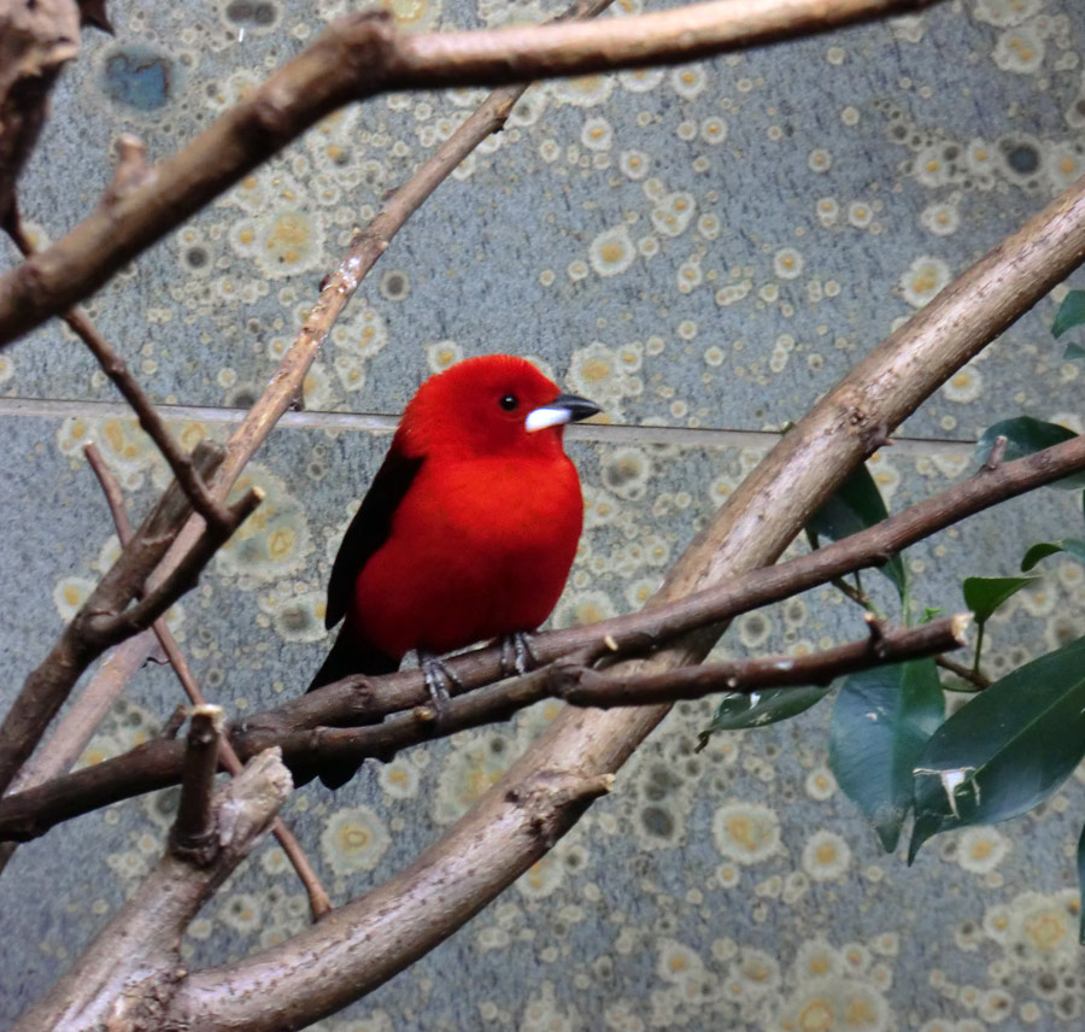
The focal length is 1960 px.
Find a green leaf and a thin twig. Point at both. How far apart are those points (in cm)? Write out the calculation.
Green leaf: pixel (885, 739), depth ~ 57.0 cm
Thin twig: pixel (197, 699), depth ~ 55.4 cm
Offset in the image plane ~ 19.8 cm
Depth offset = 57.0 - 55.4 = 1.6 cm
Total distance = sqrt(offset in the image plane**2 + depth offset**2) = sqrt(19.8**2 + 1.6**2) = 19.9 cm
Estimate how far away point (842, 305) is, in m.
0.83
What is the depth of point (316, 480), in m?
0.80
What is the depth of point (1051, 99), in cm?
83.2
